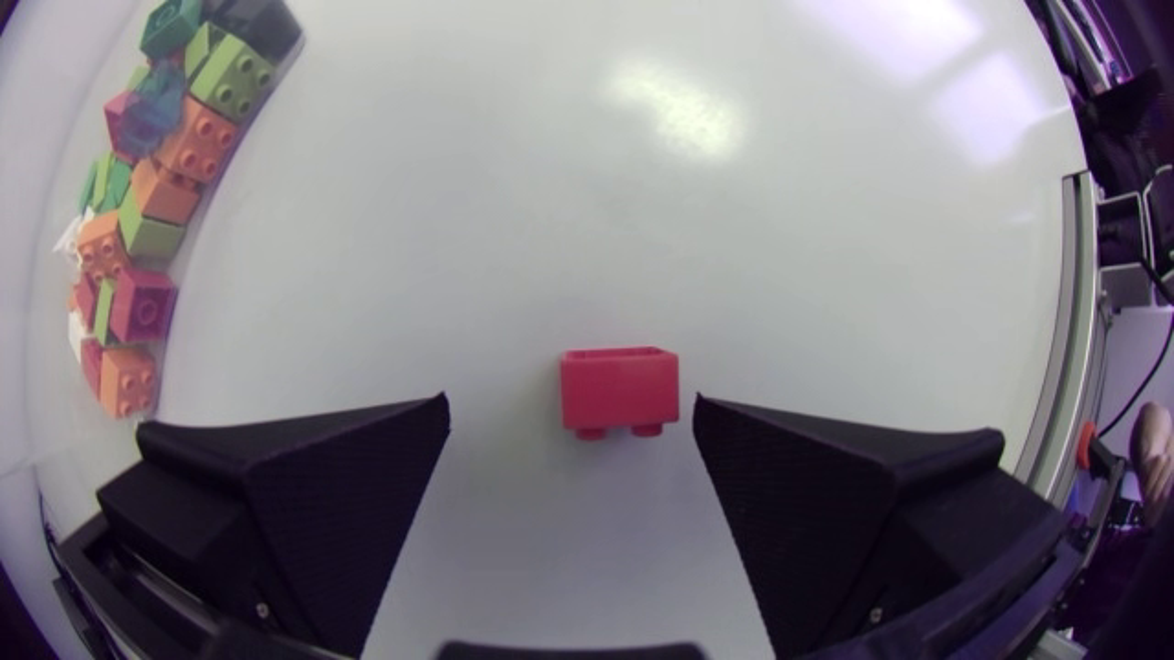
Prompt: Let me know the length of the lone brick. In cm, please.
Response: 3

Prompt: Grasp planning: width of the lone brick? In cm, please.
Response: 2

